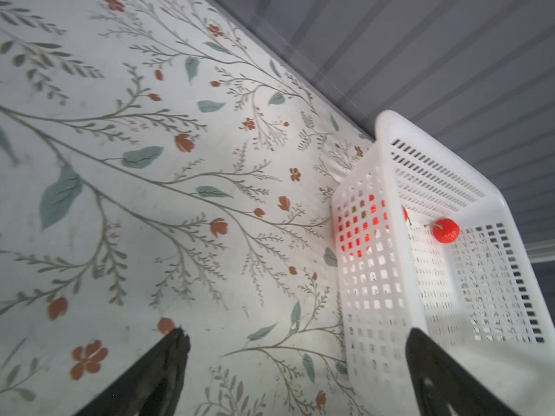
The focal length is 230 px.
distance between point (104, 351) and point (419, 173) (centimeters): 32.3
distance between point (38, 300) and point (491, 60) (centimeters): 49.5
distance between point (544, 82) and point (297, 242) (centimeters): 40.1
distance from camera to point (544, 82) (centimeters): 29.3
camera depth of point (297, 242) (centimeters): 23.8
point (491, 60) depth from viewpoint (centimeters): 28.8
